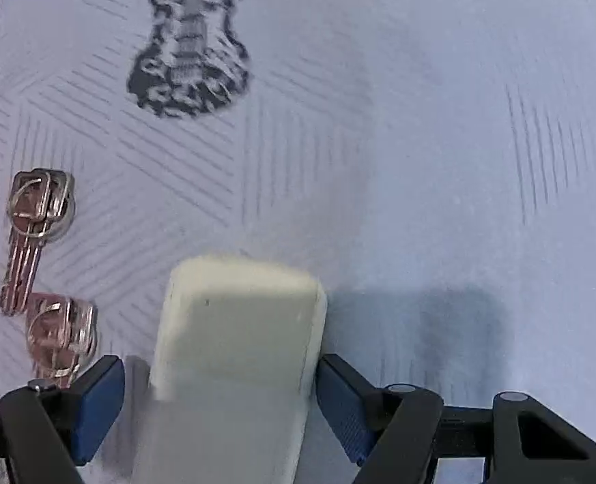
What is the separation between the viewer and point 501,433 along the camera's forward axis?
0.078 m

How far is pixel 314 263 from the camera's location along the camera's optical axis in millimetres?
171

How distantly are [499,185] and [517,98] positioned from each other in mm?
37

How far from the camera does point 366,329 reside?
0.166 m

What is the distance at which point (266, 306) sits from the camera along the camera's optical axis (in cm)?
12.5

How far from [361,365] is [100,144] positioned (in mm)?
129

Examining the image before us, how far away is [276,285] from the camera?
127mm

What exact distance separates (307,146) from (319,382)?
8.7 cm

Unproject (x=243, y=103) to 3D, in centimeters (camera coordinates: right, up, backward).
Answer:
(-2.0, 5.2, -18.5)

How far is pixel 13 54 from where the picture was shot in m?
0.199

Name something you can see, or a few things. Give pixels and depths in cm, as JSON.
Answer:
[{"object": "white cloth", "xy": [429, 120], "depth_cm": 17.8}]

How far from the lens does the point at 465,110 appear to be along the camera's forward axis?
178 mm

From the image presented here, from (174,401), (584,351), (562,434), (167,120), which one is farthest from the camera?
(167,120)

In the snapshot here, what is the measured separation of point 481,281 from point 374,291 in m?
0.038

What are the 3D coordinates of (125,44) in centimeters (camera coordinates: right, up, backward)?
(-7.0, 8.4, -19.5)

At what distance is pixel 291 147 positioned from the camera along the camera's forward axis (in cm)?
18.0

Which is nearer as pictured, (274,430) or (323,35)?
(274,430)

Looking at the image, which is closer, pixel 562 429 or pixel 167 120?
pixel 562 429
